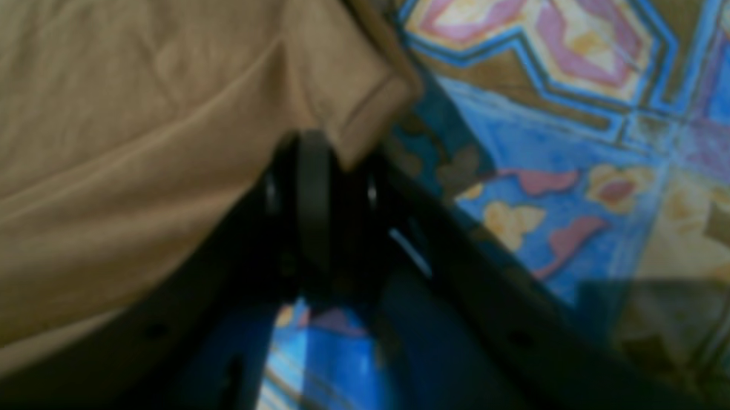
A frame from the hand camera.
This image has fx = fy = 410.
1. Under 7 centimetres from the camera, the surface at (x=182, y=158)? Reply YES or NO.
NO
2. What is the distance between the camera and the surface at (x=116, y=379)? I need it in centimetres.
4.7 centimetres
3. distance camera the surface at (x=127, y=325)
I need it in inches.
2.2 inches
